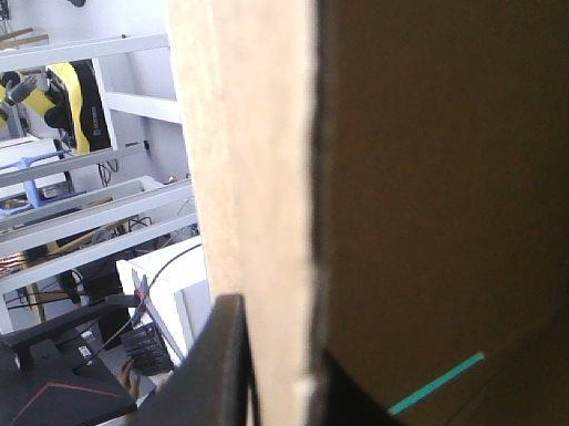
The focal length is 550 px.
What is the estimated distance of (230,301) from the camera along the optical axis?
0.362 ft

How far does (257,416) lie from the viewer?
0.10m

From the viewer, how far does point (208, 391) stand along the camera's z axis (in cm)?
7.9

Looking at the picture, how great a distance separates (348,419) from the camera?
72 millimetres

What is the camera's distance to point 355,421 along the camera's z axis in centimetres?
7.2

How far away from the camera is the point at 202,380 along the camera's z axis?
0.08 m
